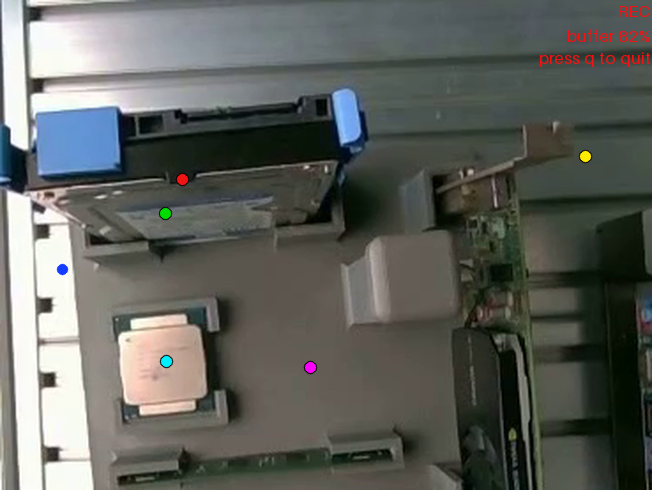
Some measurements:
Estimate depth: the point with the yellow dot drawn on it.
It's roughly 39.7 centimetres from the lens.

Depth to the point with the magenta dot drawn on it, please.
36.1 centimetres, roughly.

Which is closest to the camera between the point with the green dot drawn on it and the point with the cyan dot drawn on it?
The point with the green dot drawn on it, it seems.

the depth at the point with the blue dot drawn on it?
It's 36.3 centimetres away.

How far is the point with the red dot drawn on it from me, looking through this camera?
Depth: 21.9 centimetres.

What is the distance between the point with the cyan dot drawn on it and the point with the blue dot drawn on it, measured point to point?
I get 8.0 centimetres.

